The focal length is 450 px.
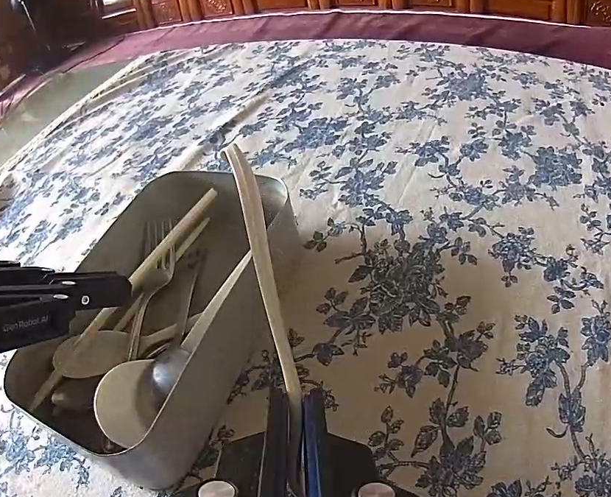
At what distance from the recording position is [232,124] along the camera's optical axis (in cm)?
49.7

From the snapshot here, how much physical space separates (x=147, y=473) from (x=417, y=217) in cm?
25.4

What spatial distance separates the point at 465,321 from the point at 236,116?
1.173 feet

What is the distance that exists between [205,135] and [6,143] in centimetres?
46.1

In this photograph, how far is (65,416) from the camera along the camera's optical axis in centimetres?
25.1

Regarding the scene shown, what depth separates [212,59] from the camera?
689 millimetres

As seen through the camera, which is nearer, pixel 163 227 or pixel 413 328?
pixel 413 328

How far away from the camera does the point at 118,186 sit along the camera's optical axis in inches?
17.69

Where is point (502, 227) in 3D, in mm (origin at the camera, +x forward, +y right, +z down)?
(316, 146, -18)

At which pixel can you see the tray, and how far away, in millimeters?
(224, 386), 246 millimeters

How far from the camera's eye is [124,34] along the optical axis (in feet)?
5.038

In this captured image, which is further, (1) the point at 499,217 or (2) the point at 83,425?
(1) the point at 499,217

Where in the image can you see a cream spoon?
(265, 268)

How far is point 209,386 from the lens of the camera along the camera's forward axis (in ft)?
0.750

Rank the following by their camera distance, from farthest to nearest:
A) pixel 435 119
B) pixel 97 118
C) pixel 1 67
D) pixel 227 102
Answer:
pixel 1 67, pixel 97 118, pixel 227 102, pixel 435 119

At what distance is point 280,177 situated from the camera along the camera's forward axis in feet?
1.322

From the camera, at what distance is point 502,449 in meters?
0.203

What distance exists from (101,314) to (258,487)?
0.823ft

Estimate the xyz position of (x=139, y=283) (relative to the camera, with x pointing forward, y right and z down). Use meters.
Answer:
(0.309, -0.119, 0.024)
